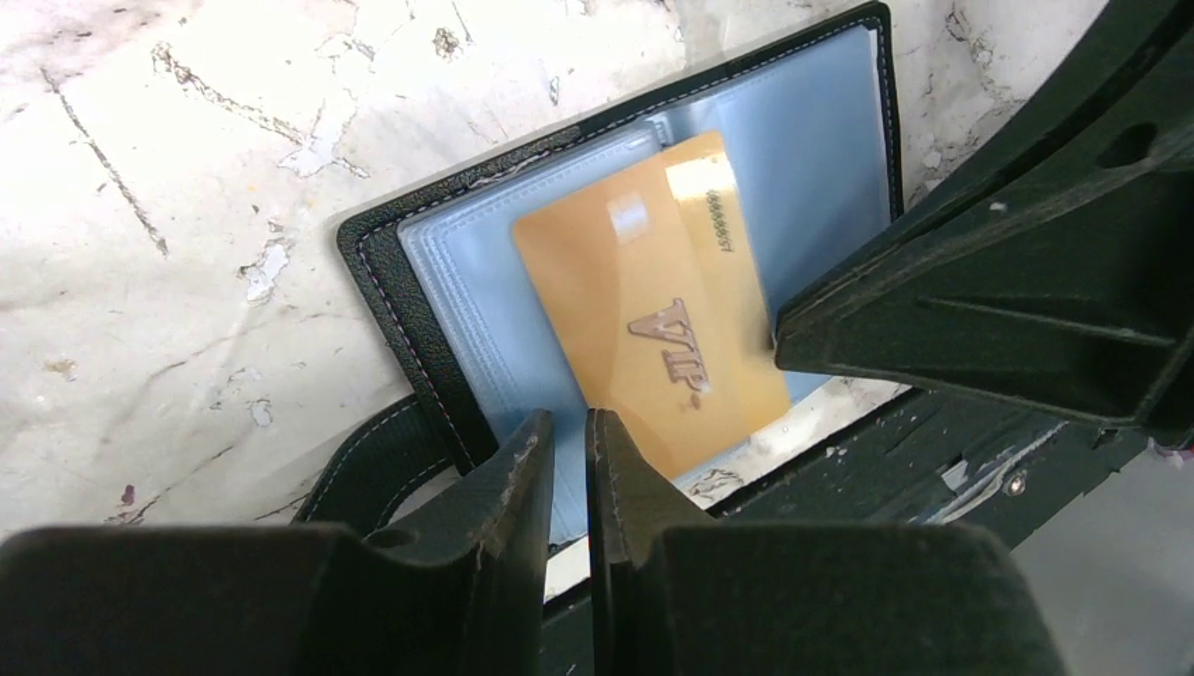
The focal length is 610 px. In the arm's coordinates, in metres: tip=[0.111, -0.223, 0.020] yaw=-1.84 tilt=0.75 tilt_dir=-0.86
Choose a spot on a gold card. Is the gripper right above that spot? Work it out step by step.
Gold card: pixel (635, 247)
Spot straight below the gripper: (568, 417)
Offset right in the picture ≈ 0.016 m
Offset up in the picture ≈ 0.042 m
Picture right, in the arm's axes = (cos(yaw), sin(yaw)) = (cos(-1.84), sin(-1.84)) = (-0.266, -0.964)
Picture up, in the arm's axes = (-sin(yaw), cos(yaw)) = (0.964, -0.266)
Move = offset right · picture right + offset up · picture up = 0.016 · (-0.266, -0.964) + 0.042 · (0.964, -0.266) = (0.036, -0.027) m
Target = tip + move = (0.111, -0.223) + (0.036, -0.027) = (0.147, -0.250) m
Distance to move = √(0.036² + (-0.027)²) = 0.045 m
Lined up (within 0.02 m)? 0.045 ≥ 0.02, so no
